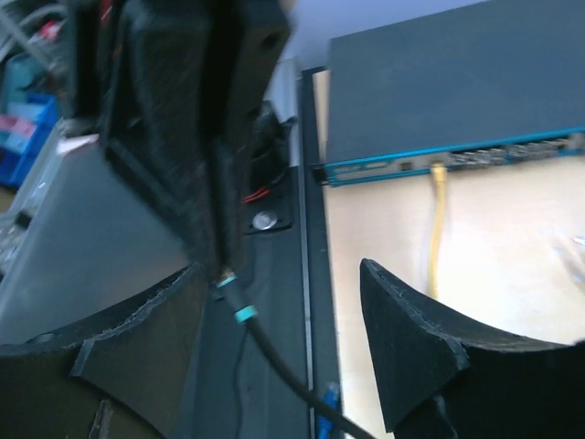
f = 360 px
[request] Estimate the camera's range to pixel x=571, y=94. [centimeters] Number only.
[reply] 39.4
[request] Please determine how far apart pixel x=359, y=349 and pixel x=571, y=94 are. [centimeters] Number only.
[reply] 36.2
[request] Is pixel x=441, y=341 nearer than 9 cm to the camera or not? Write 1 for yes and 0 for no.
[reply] 1
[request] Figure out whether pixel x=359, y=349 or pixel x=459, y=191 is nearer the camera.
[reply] pixel x=359, y=349
